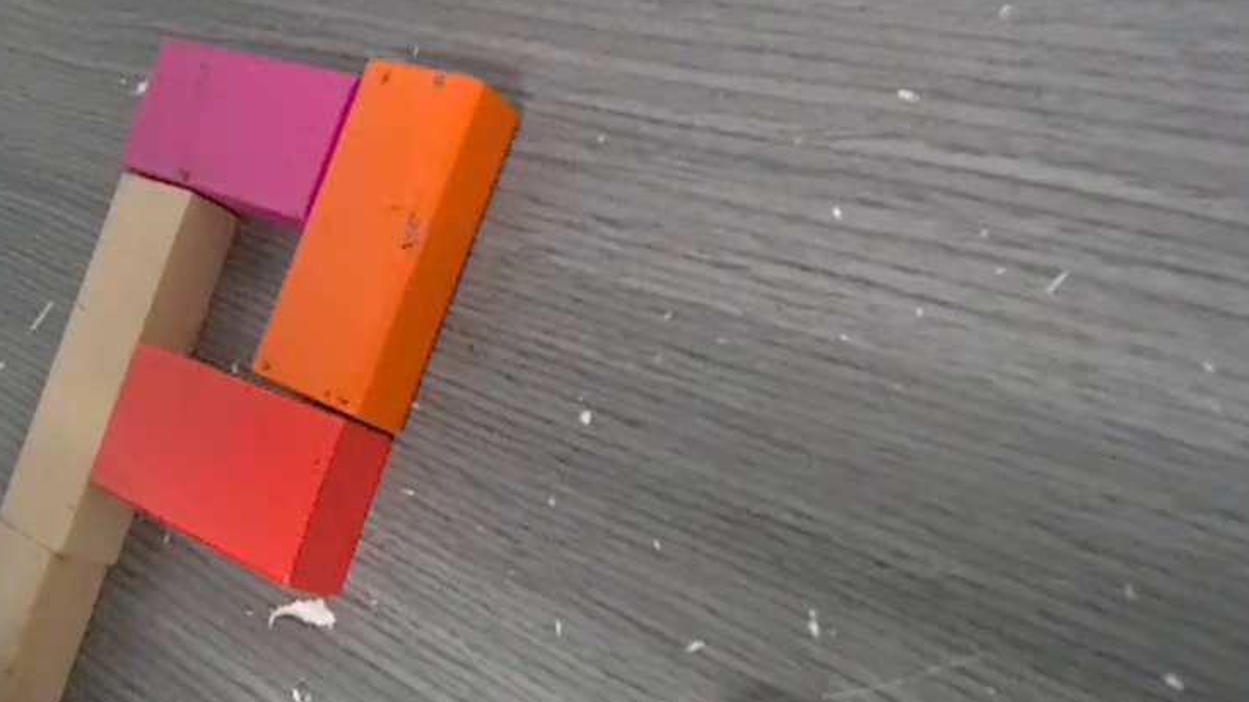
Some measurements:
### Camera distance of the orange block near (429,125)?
Looks like 20.6 cm.

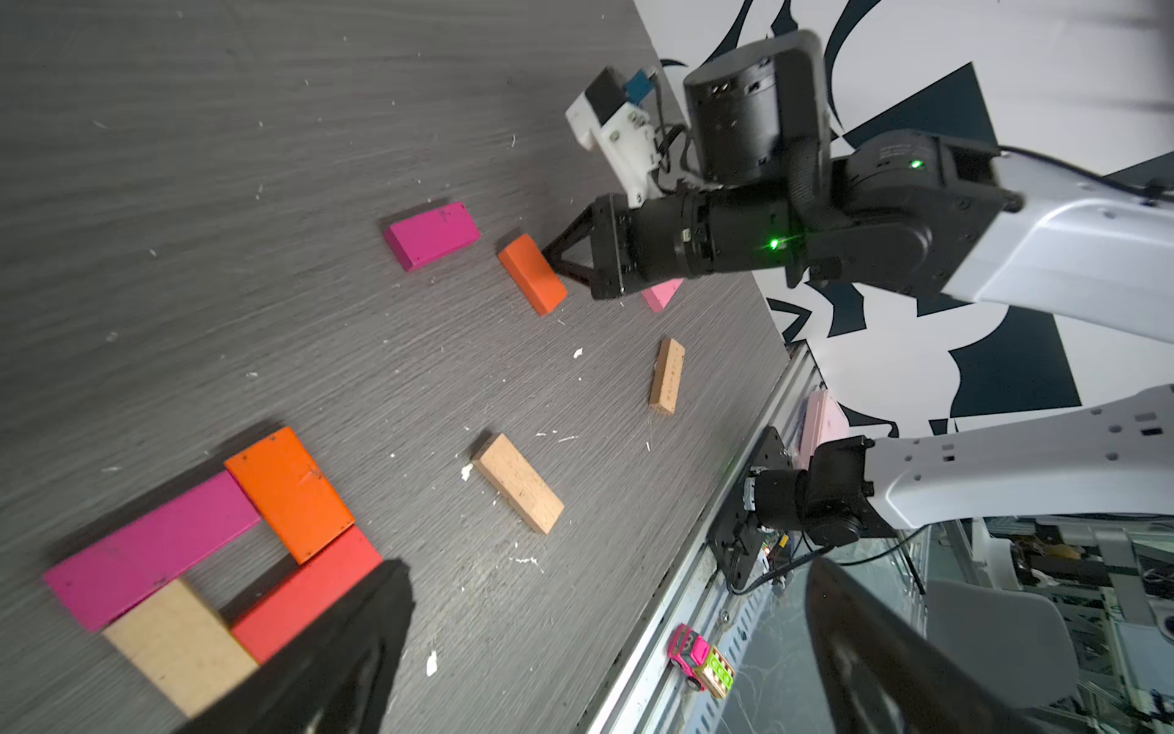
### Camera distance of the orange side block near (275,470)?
Looks like 20.6 cm.

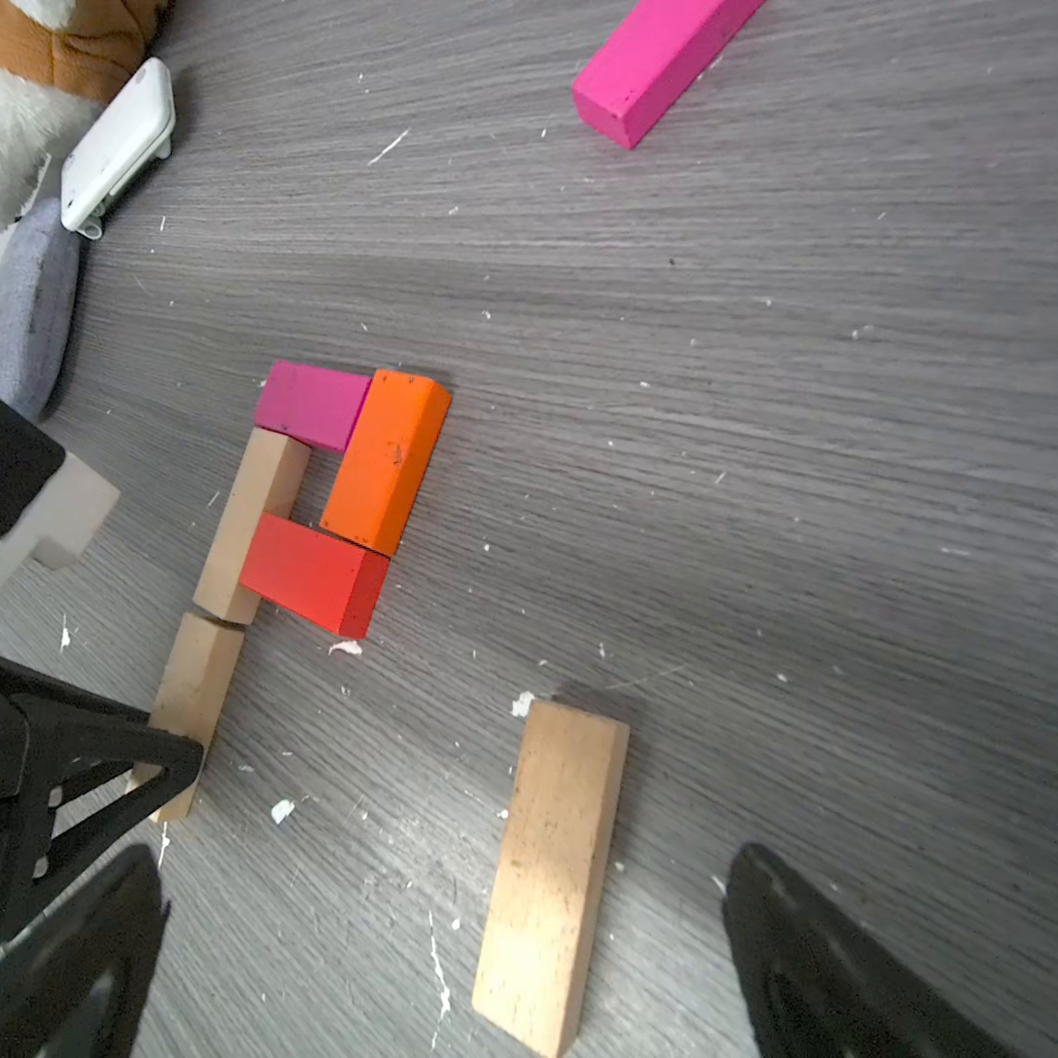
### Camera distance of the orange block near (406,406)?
Looks like 21.2 cm.

